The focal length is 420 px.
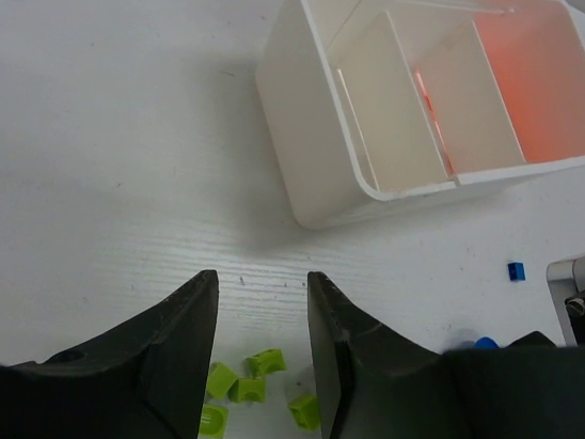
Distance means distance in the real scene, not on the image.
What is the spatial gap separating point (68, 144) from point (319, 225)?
0.523ft

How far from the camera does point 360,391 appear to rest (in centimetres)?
6.2

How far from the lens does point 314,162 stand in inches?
9.52

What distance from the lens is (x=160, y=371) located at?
3.12 inches

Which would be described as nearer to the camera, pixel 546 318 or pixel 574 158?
pixel 574 158

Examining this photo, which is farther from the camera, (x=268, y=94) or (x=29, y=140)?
(x=268, y=94)

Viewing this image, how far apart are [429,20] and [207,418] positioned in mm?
309

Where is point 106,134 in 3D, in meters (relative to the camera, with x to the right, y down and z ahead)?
(-0.112, -0.051, 0.249)

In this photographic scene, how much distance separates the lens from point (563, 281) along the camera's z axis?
0.143 metres

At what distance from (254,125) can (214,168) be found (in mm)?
47

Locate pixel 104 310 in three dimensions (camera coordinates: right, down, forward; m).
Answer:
(-0.102, 0.049, 0.221)

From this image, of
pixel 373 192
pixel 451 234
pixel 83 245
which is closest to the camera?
pixel 373 192

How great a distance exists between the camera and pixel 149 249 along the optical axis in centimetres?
24.1

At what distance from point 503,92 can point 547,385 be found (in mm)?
425

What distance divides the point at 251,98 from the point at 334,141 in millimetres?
110

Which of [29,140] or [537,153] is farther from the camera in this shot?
[537,153]

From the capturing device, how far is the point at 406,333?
304 mm

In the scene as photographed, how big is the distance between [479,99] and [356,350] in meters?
0.309

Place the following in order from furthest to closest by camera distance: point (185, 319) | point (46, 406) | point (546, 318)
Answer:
point (546, 318) > point (185, 319) > point (46, 406)

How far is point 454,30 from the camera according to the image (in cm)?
33.6

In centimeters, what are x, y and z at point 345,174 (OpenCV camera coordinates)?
(2.6, -2.2, 21.2)

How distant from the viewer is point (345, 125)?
20.9 cm

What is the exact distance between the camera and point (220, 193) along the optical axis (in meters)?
0.271
